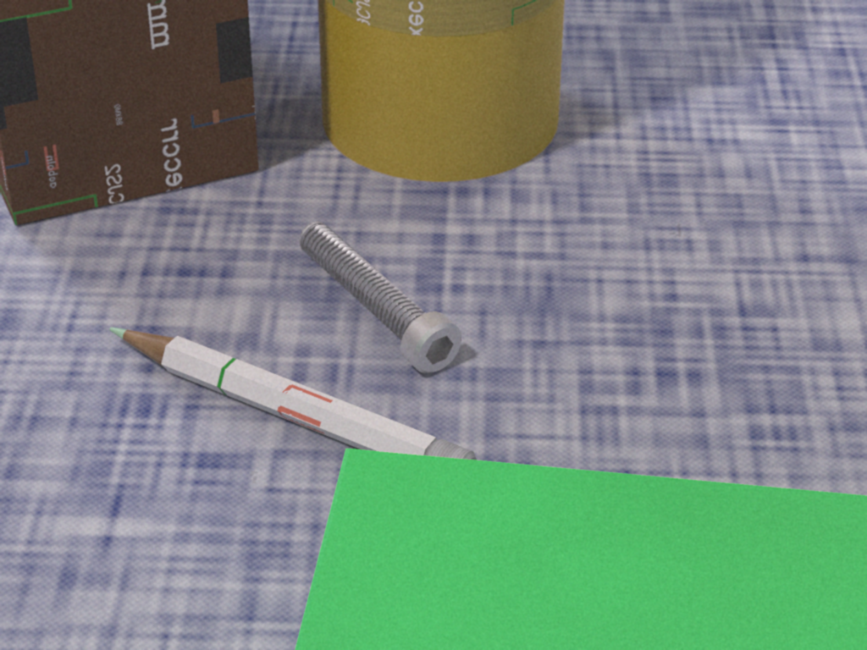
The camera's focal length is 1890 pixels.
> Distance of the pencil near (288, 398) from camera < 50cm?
yes
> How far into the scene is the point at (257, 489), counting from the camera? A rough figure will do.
about 37cm
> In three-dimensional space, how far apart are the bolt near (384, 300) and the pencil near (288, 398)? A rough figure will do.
about 4cm
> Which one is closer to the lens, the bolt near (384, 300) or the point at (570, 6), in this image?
the bolt near (384, 300)
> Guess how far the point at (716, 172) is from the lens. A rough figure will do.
about 46cm
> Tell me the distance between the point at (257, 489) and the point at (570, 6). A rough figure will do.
about 21cm
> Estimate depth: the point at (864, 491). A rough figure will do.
about 37cm
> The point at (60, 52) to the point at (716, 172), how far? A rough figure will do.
about 16cm
